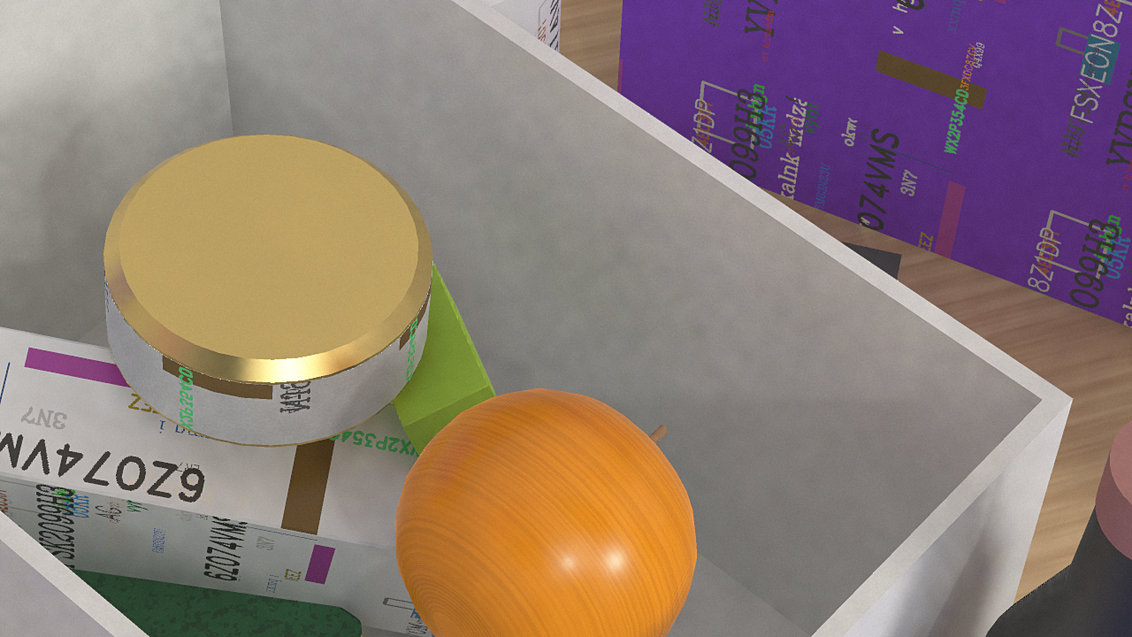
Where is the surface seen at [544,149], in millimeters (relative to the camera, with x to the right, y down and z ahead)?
(-6, -46, 759)

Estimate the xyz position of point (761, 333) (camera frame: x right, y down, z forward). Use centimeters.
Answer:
(5.2, 0.4, 73.9)

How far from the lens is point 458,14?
74.7cm

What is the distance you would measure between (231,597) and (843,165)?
0.821 ft

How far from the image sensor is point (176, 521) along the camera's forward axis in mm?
740

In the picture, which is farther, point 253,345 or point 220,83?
point 220,83

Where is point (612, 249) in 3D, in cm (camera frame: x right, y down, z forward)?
(1.3, -1.9, 76.6)

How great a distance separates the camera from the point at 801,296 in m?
0.71

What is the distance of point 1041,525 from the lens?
851 mm

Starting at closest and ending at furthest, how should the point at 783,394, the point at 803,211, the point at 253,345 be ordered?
the point at 253,345 < the point at 783,394 < the point at 803,211

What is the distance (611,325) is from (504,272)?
0.04m

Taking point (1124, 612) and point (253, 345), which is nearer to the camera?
point (1124, 612)

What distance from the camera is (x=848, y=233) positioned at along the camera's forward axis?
0.92 metres

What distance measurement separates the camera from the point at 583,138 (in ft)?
2.43

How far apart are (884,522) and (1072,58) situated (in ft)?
0.53

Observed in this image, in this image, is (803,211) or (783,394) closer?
(783,394)

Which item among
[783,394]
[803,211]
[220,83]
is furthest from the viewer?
[803,211]

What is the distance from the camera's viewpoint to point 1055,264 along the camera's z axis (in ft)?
2.93

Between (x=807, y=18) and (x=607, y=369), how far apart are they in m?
0.13

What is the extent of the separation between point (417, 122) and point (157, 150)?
0.10 metres

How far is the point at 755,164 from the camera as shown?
3.025 feet

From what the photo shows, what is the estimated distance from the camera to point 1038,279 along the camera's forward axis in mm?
901

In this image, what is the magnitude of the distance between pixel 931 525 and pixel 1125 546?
0.220 feet
